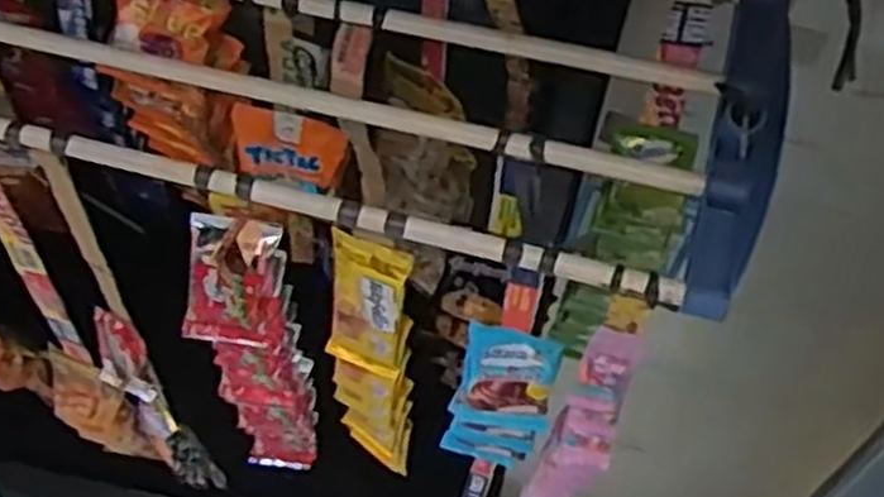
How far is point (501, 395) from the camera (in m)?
0.833
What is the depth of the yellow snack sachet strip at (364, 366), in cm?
86.4
